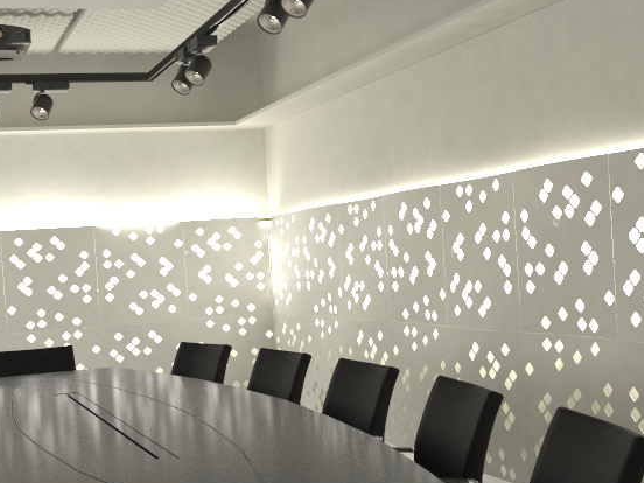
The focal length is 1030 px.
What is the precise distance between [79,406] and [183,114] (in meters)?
3.79

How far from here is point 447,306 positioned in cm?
483

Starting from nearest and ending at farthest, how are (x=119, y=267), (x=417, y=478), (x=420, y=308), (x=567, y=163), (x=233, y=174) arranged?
(x=417, y=478) < (x=567, y=163) < (x=420, y=308) < (x=119, y=267) < (x=233, y=174)

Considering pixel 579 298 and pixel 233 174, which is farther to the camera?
pixel 233 174

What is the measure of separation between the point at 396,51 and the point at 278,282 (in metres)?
2.46

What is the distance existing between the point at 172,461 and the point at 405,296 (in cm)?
294

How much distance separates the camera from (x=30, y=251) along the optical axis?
21.5ft

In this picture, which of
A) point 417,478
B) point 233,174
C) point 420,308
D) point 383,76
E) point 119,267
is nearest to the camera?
point 417,478

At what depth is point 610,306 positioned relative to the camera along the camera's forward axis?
12.4 ft

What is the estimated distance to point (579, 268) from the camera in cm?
393

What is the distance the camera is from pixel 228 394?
11.8 ft

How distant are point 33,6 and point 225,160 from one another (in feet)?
10.5

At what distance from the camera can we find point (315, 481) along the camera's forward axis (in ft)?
6.98

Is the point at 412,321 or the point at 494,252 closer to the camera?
the point at 494,252

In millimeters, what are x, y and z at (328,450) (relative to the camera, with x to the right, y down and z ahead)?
(15, 498, 2454)

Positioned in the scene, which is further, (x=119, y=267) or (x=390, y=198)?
(x=119, y=267)

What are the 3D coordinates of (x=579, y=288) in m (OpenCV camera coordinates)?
(0.95, 0.18, 3.94)

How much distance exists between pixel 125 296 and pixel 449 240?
2644 mm

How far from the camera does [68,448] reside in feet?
8.71

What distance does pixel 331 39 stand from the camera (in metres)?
6.06

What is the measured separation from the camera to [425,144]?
16.7 ft

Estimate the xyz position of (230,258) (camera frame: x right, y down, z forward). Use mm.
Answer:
(-616, 114, 6933)

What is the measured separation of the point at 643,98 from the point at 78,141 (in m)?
4.06
